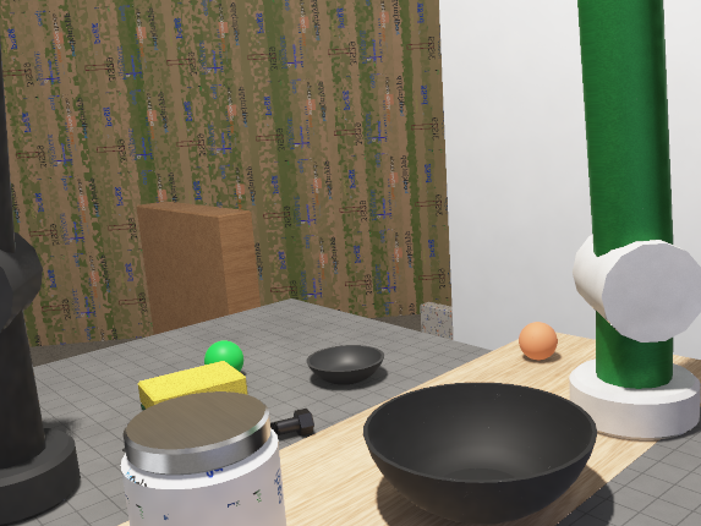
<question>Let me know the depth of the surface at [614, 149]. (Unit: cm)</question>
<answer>52.9 centimetres</answer>
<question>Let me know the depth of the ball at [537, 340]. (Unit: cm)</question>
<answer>71.7 centimetres</answer>
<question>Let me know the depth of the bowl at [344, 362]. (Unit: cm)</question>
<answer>75.1 centimetres</answer>
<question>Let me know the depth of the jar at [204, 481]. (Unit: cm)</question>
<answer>38.3 centimetres</answer>
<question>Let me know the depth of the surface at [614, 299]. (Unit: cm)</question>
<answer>53.4 centimetres</answer>
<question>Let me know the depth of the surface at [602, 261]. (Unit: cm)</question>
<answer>55.2 centimetres</answer>
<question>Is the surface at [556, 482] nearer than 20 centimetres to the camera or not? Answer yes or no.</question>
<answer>No</answer>
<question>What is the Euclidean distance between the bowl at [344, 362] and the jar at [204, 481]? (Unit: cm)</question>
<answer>37.4 centimetres</answer>
